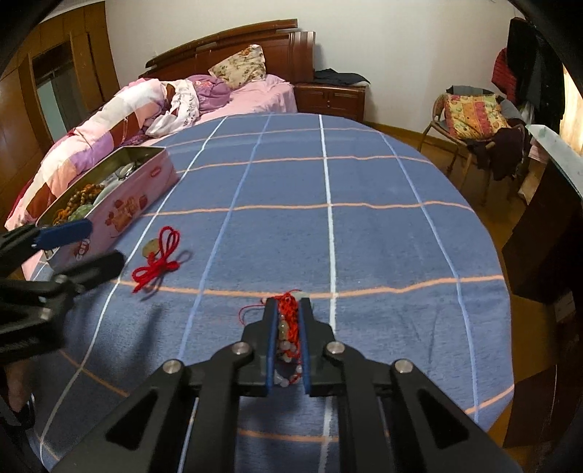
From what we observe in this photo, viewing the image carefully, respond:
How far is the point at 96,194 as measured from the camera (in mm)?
217

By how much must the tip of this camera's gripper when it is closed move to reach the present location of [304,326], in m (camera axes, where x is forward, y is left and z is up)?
(-0.039, -0.007, 0.004)

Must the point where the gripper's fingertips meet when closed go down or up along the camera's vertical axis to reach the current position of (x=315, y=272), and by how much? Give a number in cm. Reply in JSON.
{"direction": "up", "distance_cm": 2.1}

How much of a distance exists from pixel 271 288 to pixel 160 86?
126.5 cm

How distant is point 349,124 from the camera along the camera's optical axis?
0.31m

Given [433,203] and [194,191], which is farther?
[194,191]

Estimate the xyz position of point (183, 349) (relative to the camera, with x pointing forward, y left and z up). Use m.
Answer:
(0.121, 0.064, -0.063)

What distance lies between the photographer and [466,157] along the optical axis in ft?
2.77

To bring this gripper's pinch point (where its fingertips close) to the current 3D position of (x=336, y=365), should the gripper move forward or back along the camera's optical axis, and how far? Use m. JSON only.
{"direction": "back", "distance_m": 0.061}

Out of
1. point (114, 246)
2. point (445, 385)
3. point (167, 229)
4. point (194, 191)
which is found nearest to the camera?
point (445, 385)

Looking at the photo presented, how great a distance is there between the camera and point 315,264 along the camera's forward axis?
6.07 inches

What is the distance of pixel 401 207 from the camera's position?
180mm

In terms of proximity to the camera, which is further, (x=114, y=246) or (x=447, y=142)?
(x=447, y=142)

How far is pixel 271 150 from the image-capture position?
270 millimetres

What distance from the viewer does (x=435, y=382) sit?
0.08 m

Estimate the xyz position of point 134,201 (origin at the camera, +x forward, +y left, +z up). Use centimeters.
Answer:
(20.8, 16.9, 5.4)

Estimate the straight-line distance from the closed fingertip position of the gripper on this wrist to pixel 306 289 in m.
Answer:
0.02

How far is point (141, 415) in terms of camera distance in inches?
1.65

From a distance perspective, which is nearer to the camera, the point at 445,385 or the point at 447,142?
the point at 445,385

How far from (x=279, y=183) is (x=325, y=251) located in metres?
0.10

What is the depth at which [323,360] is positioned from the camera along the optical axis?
72mm

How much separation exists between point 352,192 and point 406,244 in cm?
7.5

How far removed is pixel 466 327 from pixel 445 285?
0.03m

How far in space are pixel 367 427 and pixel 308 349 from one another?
0.130 ft

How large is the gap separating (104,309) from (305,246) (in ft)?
0.59

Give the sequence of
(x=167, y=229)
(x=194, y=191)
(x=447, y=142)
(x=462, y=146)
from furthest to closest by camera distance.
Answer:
(x=447, y=142)
(x=462, y=146)
(x=194, y=191)
(x=167, y=229)

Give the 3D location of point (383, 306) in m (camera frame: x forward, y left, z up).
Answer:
(0.124, -0.060, -0.036)
